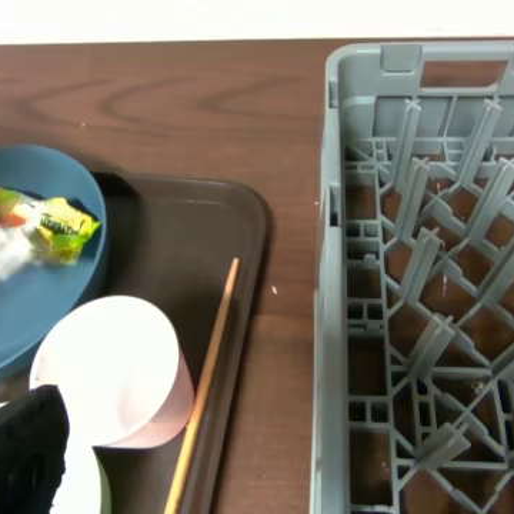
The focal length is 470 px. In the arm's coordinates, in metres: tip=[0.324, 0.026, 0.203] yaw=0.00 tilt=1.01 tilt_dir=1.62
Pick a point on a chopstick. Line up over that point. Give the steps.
Chopstick: pixel (184, 459)
Where the gripper would land: (311, 511)
Offset right in the picture ≈ -0.077 m
Offset up in the picture ≈ 0.028 m
Picture right, in the arm's axes = (cos(yaw), sin(yaw)) = (cos(0.00), sin(0.00)) = (1.000, 0.000)
Picture up, in the arm's axes = (-sin(yaw), cos(yaw)) = (0.000, 1.000)
Move = offset right * picture right + offset up * picture up = -0.077 * (1.000, 0.000) + 0.028 * (0.000, 1.000) = (-0.077, 0.028) m
Goal = tip + move = (0.324, 0.026) + (-0.077, 0.028) = (0.247, 0.054) m
Length of the move = sqrt((-0.077)^2 + 0.028^2) = 0.082 m
Lined up before moving (within 0.02 m)? 0.082 >= 0.02, so no
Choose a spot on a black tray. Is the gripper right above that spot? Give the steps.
Black tray: pixel (184, 223)
Where the gripper would land: (311, 511)
Offset right in the picture ≈ -0.099 m
Offset up in the picture ≈ 0.208 m
Picture right, in the arm's axes = (cos(yaw), sin(yaw)) = (cos(0.00), sin(0.00)) = (1.000, 0.000)
Picture up, in the arm's axes = (-sin(yaw), cos(yaw)) = (0.000, 1.000)
Move = offset right * picture right + offset up * picture up = -0.099 * (1.000, 0.000) + 0.208 * (0.000, 1.000) = (-0.099, 0.208) m
Goal = tip + move = (0.324, 0.026) + (-0.099, 0.208) = (0.225, 0.234) m
Length of the move = sqrt((-0.099)^2 + 0.208^2) = 0.230 m
Lined up (within 0.02 m)? 0.230 >= 0.02, so no
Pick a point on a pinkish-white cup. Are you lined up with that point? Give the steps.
Pinkish-white cup: pixel (109, 357)
Where the gripper would land: (311, 511)
Offset right in the picture ≈ -0.100 m
Offset up in the picture ≈ 0.063 m
Picture right, in the arm's axes = (cos(yaw), sin(yaw)) = (cos(0.00), sin(0.00)) = (1.000, 0.000)
Picture up, in the arm's axes = (-sin(yaw), cos(yaw)) = (0.000, 1.000)
Move = offset right * picture right + offset up * picture up = -0.100 * (1.000, 0.000) + 0.063 * (0.000, 1.000) = (-0.100, 0.063) m
Goal = tip + move = (0.324, 0.026) + (-0.100, 0.063) = (0.224, 0.089) m
Length of the move = sqrt((-0.100)^2 + 0.063^2) = 0.118 m
Lined up (within 0.02 m)? 0.118 >= 0.02, so no
